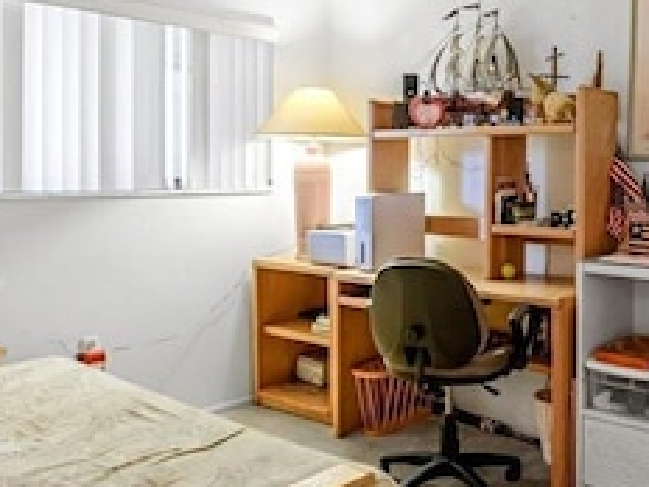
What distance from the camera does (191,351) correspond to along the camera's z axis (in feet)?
14.0

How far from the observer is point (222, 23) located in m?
4.17

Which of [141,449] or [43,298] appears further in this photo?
[43,298]

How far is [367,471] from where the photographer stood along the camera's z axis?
6.80ft

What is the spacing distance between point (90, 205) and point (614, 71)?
2.47 m

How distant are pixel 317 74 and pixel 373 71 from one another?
42cm

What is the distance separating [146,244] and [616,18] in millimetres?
2490

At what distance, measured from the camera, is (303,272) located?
4.14m

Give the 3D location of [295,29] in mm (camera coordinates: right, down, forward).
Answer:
(-146, -1246, 4528)

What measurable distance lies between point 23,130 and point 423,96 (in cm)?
175

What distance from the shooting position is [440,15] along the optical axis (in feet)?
13.1

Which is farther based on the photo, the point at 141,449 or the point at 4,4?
the point at 4,4

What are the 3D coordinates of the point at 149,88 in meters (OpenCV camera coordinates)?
(-0.81, -0.77, 4.00)

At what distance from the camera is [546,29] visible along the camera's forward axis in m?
3.53

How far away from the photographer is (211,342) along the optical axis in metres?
4.33

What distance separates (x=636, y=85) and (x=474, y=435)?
6.10 ft

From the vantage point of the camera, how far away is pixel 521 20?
363 centimetres

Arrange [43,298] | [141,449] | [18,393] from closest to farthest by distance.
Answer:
1. [141,449]
2. [18,393]
3. [43,298]

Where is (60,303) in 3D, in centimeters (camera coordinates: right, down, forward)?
(-111, 24, 382)

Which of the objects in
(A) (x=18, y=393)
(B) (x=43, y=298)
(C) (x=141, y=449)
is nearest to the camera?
(C) (x=141, y=449)

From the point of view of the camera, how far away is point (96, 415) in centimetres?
276

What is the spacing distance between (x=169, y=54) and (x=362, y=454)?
2.15m

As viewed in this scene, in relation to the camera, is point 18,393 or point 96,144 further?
point 96,144
